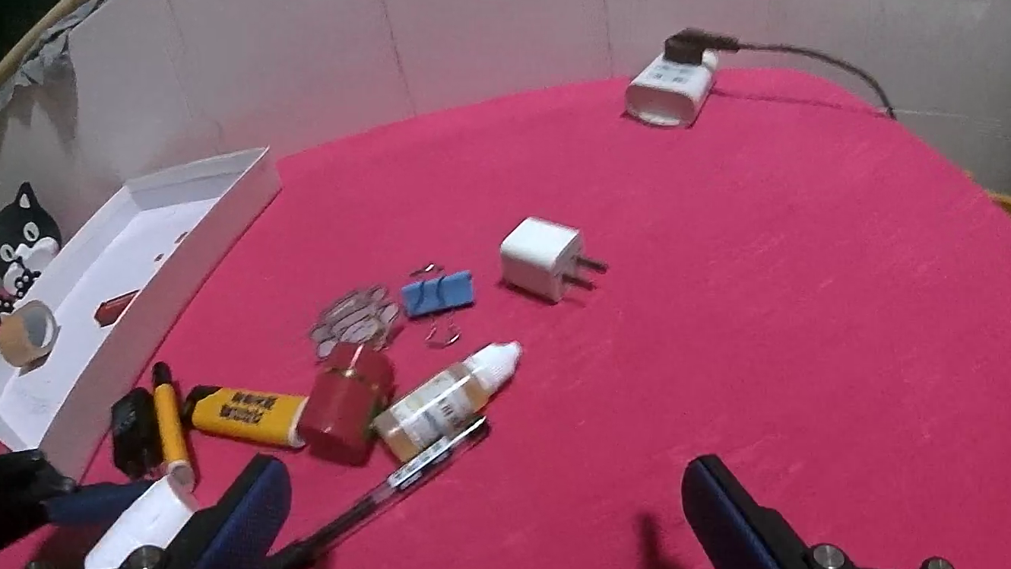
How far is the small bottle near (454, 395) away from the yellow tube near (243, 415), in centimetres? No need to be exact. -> About 10 cm.
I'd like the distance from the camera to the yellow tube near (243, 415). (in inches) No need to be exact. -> Roughly 7 in from the viewpoint.
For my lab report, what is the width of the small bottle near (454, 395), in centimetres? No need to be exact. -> About 2 cm, judging by the image.
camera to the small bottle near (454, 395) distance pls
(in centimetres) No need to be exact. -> Around 17 cm.
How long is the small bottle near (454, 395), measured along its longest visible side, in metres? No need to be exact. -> close to 0.06 m
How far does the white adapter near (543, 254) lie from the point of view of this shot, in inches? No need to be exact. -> I'd estimate 8 in.
